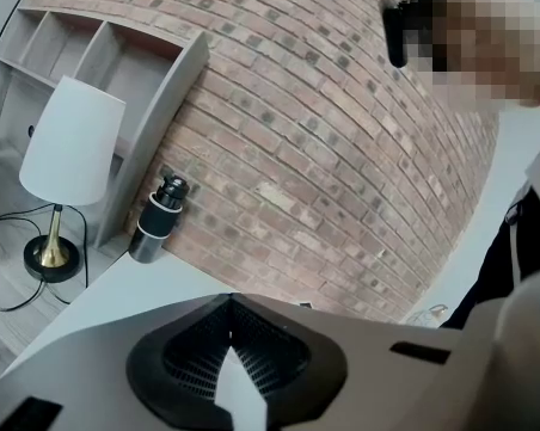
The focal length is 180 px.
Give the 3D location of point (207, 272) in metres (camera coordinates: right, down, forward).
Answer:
(-0.207, 0.199, 0.575)

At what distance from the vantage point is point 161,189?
0.364 m

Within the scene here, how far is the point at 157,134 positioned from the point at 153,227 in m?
0.238

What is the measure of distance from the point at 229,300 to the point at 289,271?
553 millimetres

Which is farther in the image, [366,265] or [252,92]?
[366,265]

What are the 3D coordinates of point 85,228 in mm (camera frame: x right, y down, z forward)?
(-518, 45, 349)

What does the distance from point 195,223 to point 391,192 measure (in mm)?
670

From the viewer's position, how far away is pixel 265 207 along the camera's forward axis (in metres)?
0.540

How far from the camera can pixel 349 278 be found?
0.687m

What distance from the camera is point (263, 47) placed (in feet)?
1.313

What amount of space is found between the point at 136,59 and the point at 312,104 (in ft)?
1.697

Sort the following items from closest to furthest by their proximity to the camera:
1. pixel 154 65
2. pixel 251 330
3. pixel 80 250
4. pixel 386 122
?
pixel 251 330 < pixel 80 250 < pixel 154 65 < pixel 386 122

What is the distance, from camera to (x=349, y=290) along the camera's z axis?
70.8 cm

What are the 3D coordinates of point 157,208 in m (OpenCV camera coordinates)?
(-0.256, -0.015, 0.361)

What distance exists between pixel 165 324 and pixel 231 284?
58.2 centimetres

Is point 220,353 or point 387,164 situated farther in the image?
point 387,164

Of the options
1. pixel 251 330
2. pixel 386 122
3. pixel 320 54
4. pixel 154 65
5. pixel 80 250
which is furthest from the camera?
pixel 386 122

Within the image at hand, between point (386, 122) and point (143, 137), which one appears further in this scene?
point (386, 122)

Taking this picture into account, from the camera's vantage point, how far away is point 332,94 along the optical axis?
476mm

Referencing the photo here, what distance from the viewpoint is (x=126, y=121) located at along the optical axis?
14.31 inches

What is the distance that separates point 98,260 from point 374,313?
1.107 meters

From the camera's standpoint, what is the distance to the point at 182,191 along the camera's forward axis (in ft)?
1.264

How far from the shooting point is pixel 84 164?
0.170 m
